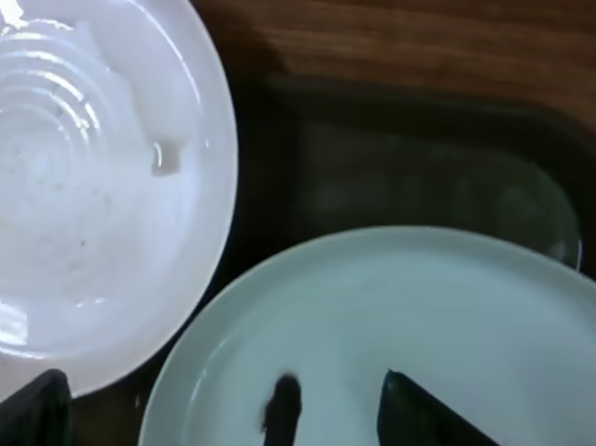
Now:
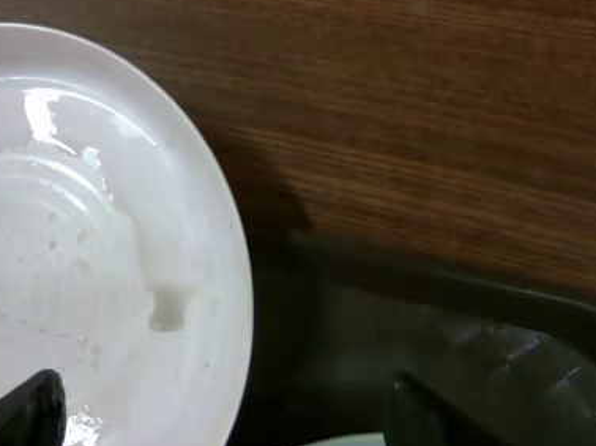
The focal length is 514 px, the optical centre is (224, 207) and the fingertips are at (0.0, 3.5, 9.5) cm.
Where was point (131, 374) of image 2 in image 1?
[139, 216]
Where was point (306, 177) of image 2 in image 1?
[281, 33]
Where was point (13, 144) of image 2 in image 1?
[12, 24]
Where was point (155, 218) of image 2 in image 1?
[148, 77]
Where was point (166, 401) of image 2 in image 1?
[170, 233]
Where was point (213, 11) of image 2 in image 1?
out of view
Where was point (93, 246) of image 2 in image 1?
[96, 108]
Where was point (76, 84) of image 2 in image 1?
out of view
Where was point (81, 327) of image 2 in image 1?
[92, 180]
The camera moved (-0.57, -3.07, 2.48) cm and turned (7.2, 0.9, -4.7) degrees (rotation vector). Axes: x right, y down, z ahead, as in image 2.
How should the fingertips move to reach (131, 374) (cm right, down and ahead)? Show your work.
Same point in image 1: (139, 216)
Lens distortion: small
With the camera's turn undone = (139, 216) rotated by (-7.2, -0.9, 4.7) degrees = (127, 274)
Disparity in y = 274 - 374 = -100 px
Pixels from centre = 274 - 207 = 67 px
Depth = (focal length × move down - pixels from centre × move ahead) / disparity = (514 × (-3.07) - 67 × 2.48) / (-100) = (-1577.98 - 166.16) / (-100) = -1744.14 / (-100) = 17.4 cm
Right of the camera = (x - centre x) × depth / focal length = (131 - 224) × 17.4 / 514 = -3.1 cm
Down from the camera = (y - centre y) × depth / focal length = (374 - 207) × 17.4 / 514 = 5.7 cm
From the fingertips = (right, down, depth) - fingertips = (-3.1, 5.7, 17.4) - (0.0, 3.5, 9.5) = (-3.1, 2.2, 7.9) cm
Is that point where the fingertips would close? no
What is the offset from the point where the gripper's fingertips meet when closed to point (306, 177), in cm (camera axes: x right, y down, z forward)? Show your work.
Same point in image 1: (281, 33)
Lens distortion: small
With the camera's turn undone = (281, 33) rotated by (-7.2, -0.9, 4.7) degrees = (282, 107)
Disparity in y = 107 - 177 = -70 px
Pixels from centre = 107 - 207 = -100 px
Depth = (focal length × move down - pixels from centre × move ahead) / disparity = (514 × (-3.07) - (-100) × 2.48) / (-70) = (-1577.98 - (-248)) / (-70) = -1329.98 / (-70) = 19.0 cm
Right of the camera = (x - centre x) × depth / focal length = (306 - 224) × 19.0 / 514 = 3.0 cm
Down from the camera = (y - centre y) × depth / focal length = (177 - 207) × 19.0 / 514 = -1.1 cm
From the fingertips = (right, down, depth) - fingertips = (3.0, -1.1, 19.0) - (0.0, 3.5, 9.5) = (3.0, -4.6, 9.5) cm
Is that point where the fingertips would close? no
